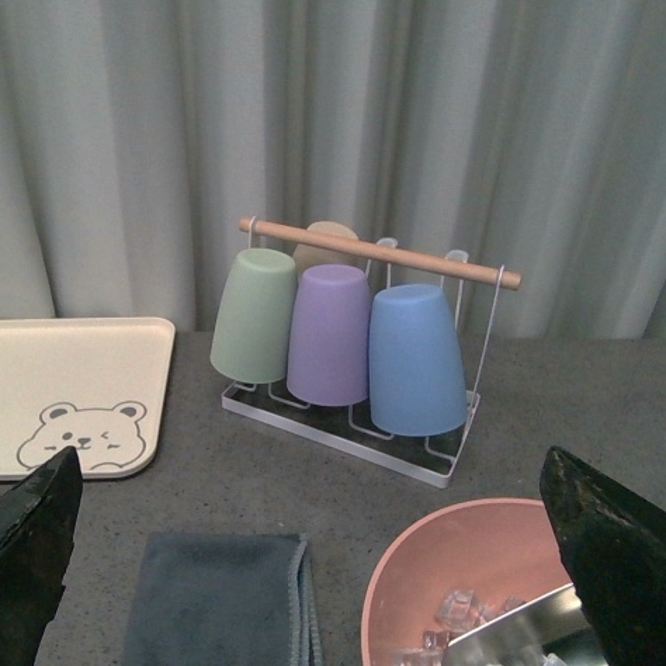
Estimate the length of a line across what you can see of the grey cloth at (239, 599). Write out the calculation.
Physical size ≈ 12.2 cm
Edge pixels: (134, 599), (312, 599)
Size in pixels = 312 − 134 = 178 px
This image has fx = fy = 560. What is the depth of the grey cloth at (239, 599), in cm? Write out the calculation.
Distance from the camera = focal length × physical size ÷ size in pixels = 560 × 12.2 ÷ 178 = 38.4 cm
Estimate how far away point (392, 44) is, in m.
0.57
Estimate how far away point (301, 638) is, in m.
0.35
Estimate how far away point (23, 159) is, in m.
0.63
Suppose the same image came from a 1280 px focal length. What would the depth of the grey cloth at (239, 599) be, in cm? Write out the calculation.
Distance from the camera = focal length × physical size ÷ size in pixels = 1280 × 12.2 ÷ 178 = 87.7 cm
